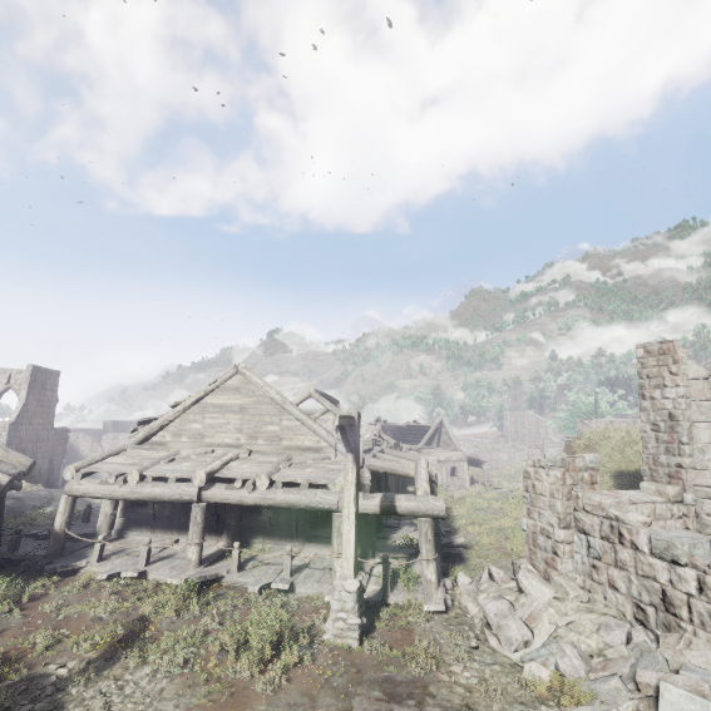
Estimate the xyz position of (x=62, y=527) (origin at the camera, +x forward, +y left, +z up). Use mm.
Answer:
(12137, 8941, -5313)

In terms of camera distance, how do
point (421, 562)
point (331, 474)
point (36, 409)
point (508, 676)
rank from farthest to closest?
point (36, 409)
point (331, 474)
point (421, 562)
point (508, 676)

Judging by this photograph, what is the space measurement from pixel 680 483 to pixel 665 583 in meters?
5.17

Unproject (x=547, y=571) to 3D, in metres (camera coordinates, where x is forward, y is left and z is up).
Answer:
(9.49, -4.68, -5.32)

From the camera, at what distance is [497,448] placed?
68.3 metres

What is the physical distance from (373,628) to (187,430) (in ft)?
31.4

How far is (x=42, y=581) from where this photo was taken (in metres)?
10.7

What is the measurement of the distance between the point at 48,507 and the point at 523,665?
835 inches

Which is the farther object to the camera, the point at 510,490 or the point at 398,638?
the point at 510,490

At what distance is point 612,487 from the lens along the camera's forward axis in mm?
17320

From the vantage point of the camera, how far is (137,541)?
1358 centimetres

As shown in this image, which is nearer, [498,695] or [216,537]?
[498,695]

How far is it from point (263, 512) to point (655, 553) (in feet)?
35.5

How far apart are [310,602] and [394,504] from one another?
3.24 metres

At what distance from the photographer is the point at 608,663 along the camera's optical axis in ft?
22.7

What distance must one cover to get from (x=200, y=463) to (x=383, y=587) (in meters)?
6.96

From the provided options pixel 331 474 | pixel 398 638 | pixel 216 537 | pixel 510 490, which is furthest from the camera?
pixel 510 490

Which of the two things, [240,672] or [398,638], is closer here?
[240,672]

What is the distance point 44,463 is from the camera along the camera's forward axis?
98.3 ft

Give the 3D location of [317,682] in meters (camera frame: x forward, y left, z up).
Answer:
(6.85, 0.66, -5.83)

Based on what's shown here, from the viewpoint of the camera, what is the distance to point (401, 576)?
10709 mm

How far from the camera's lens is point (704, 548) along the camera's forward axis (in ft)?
23.7

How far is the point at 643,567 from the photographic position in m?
7.73
